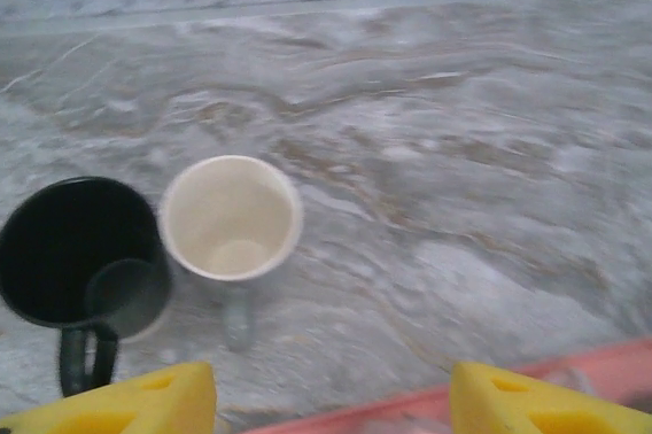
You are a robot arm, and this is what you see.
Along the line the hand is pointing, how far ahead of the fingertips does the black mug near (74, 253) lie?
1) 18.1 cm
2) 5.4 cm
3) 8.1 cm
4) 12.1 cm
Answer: 1
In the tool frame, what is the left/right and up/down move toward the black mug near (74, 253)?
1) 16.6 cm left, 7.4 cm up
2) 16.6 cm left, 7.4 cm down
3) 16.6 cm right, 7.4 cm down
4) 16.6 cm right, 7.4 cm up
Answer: 2
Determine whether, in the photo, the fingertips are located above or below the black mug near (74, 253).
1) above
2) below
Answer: 2
